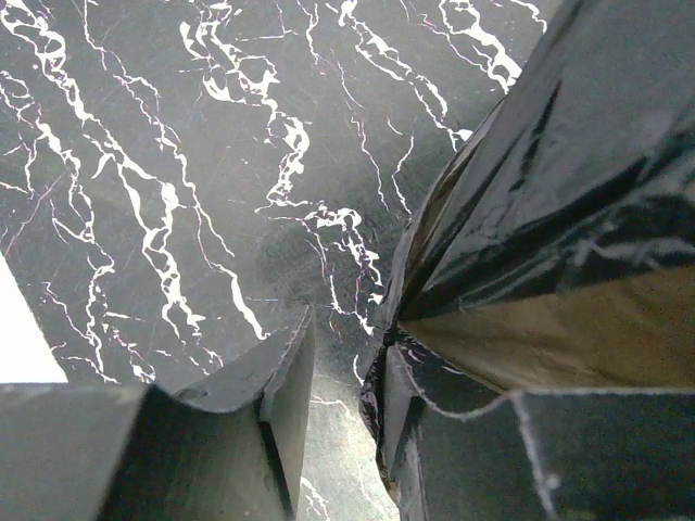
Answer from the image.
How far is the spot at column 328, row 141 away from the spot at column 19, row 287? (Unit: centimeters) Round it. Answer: That's roughly 27 centimeters.
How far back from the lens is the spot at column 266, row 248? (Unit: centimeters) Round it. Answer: Depth: 31 centimeters.
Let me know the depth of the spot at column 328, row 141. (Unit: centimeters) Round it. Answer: Estimated at 31 centimeters.
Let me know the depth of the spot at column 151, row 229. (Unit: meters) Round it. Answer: 0.32 meters from the camera.
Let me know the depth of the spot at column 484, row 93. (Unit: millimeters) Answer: The depth is 297 millimeters.
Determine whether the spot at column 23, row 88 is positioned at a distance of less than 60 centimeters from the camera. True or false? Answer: true
